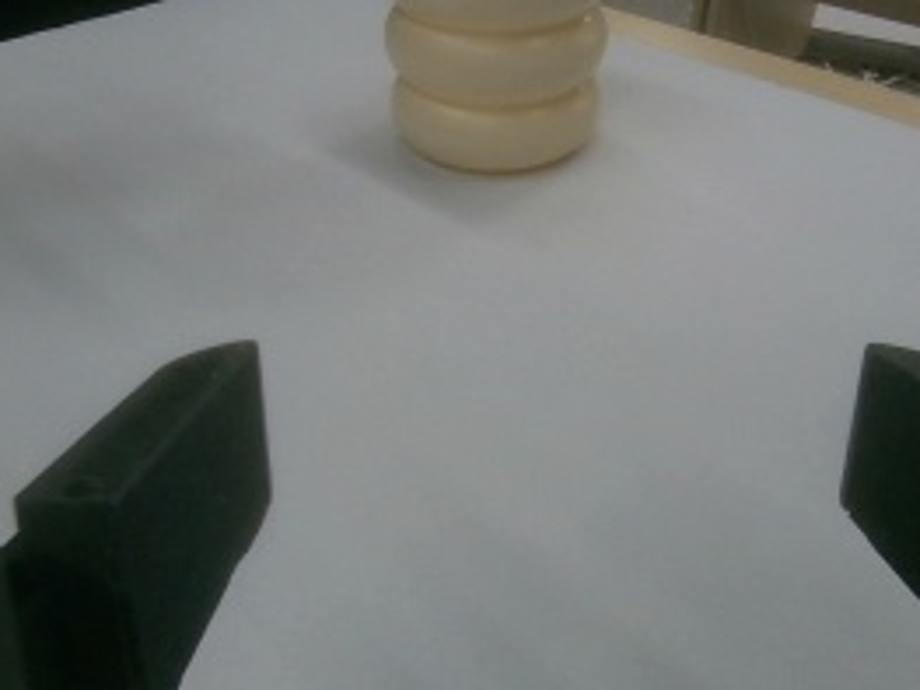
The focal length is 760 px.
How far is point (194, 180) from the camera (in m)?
0.354
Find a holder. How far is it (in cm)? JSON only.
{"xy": [498, 33], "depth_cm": 31.3}
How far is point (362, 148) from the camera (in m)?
0.378
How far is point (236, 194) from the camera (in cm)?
34.5
